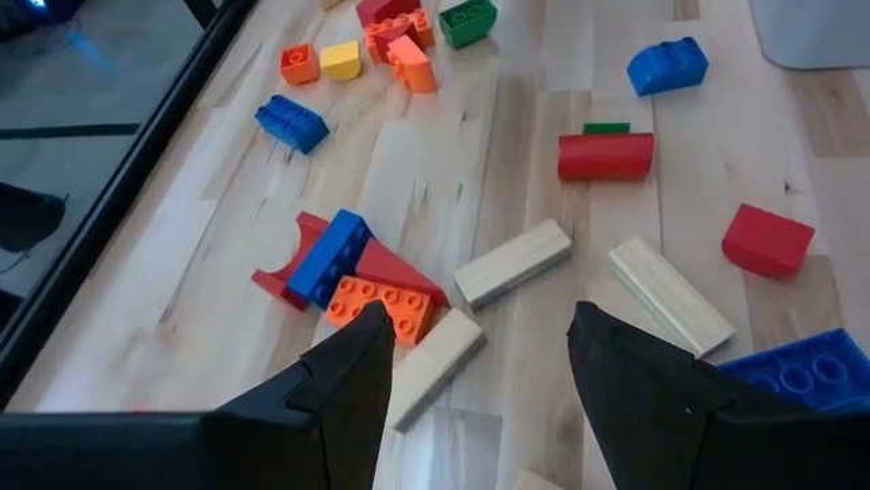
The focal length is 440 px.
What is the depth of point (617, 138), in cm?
29.6
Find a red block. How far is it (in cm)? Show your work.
Position in the image: (766, 242)
Edge pixels: (754, 273), (776, 215)
Apparent span = sqrt((776 - 754)^2 + (273 - 215)^2) = 62 px
Real span: about 3.5 cm
Depth = focal length * real span / apparent span = 440 * 3.5 / 62 = 24.8 cm
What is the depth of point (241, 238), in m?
0.358
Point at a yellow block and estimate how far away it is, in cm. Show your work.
Position in the image: (340, 56)
Edge pixels: (321, 63), (360, 59)
Apparent span = sqrt((360 - 321)^2 + (63 - 59)^2) = 39 px
Real span: about 3.9 cm
Depth = focal length * real span / apparent span = 440 * 3.9 / 39 = 44.0 cm
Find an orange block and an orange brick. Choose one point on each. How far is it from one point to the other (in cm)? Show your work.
Orange block: at (409, 60), depth: about 37.9 cm
Orange brick: at (301, 67), depth: about 42.8 cm
Gap across the image: about 11.0 cm
Depth gap = 42.8 - 37.9 = 4.9 cm
Distance = sqrt(gap across the image^2 + depth gap^2) = sqrt(11.0^2 + 4.9^2) = 12.0 cm
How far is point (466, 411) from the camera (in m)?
0.254
